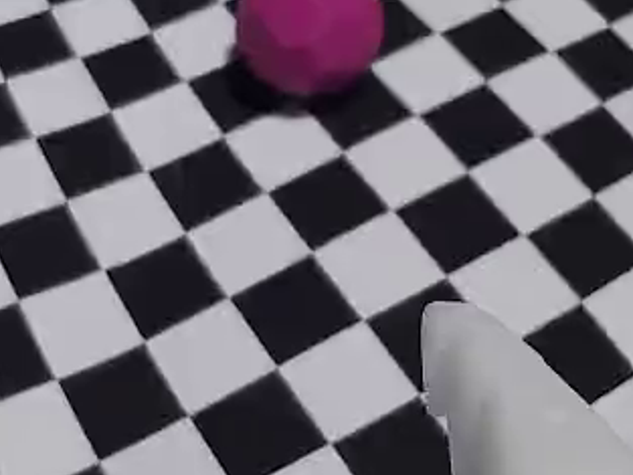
- Between the pink ball at pixel (310, 23) and point (189, 227), how far is it (inches)? Tell me briefly.
- Around 2.0 inches.
- So how far away from us is point (174, 158) in this picture (inches)? Tell me briefly.
- Roughly 9.9 inches from the viewpoint.
- Distance from camera: which is greater, point (138, 98) or point (272, 433)? Tell me briefly.
- Point (138, 98), I'd say.
- Distance of point (189, 227) from the lens (inches)? Tell me briefly.
- Somewhere near 9.4 inches.
- Next, the distance between point (272, 433) and the checkered cloth at pixel (110, 219). Give it in inches. Tell me briefly.
- About 2.5 inches.
- How far off is the checkered cloth at pixel (110, 219) from whoever took this picture (inches)? Tell me briefly.
- Depth: 9.5 inches.
- So how far away from us is point (615, 465) in this picture (inches)? Tell me briefly.
- About 3.4 inches from the camera.
